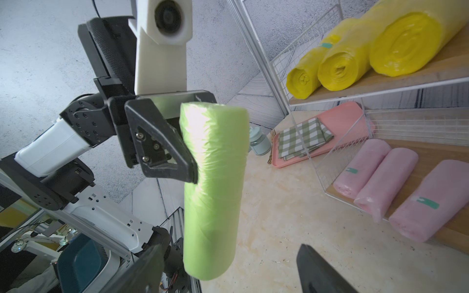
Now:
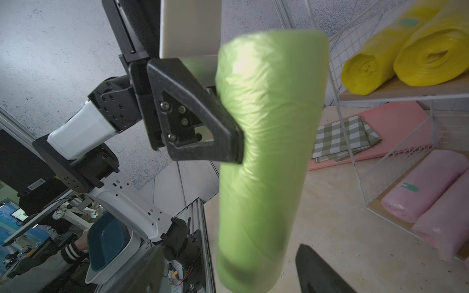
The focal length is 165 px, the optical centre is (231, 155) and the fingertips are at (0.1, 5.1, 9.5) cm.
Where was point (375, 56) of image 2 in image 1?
[305, 69]
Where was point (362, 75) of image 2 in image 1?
[301, 84]
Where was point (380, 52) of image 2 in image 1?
[308, 67]
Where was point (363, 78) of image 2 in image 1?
[302, 86]
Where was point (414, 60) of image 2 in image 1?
[329, 72]
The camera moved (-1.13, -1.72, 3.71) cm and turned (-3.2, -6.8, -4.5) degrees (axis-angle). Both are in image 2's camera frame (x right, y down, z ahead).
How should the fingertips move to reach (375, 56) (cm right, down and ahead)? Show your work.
Match in image 1: (305, 69)
Lens distortion: small
With the camera's turn undone = (305, 69) rotated by (3.2, 6.8, 4.5) degrees = (341, 58)
Shift in x = 341 - 375 = -34 px
Pixels from centre = 341 - 231 = 110 px
Depth = (focal length * move right - pixels from centre * move ahead) / shift = (165 * (-1.13) - 110 * 3.71) / (-34) = (-186.45 - 408.1) / (-34) = -594.55 / (-34) = 17.5 cm
Right of the camera ≈ 15.4 cm
Down from the camera ≈ -9.9 cm
Offset = (right, down, depth) - fingertips = (15.4, -9.9, 17.5) - (0.1, 5.1, 9.5) = (15.3, -15.0, 8.0) cm
Between the fingers? no
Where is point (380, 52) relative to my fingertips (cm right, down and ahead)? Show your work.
Match in image 1: (308, 67)
Lens distortion: small
With the camera's turn undone = (308, 67) rotated by (3.2, 6.8, 4.5) degrees = (344, 56)
Shift in x = 344 - 380 = -36 px
Pixels from centre = 344 - 231 = 113 px
Depth = (focal length * move right - pixels from centre * move ahead) / shift = (165 * (-1.13) - 113 * 3.71) / (-36) = (-186.45 - 419.23) / (-36) = -605.68 / (-36) = 16.8 cm
Right of the camera ≈ 15.3 cm
Down from the camera ≈ -9.8 cm
Offset = (right, down, depth) - fingertips = (15.3, -9.8, 16.8) - (0.1, 5.1, 9.5) = (15.2, -14.9, 7.3) cm
Between the fingers? no
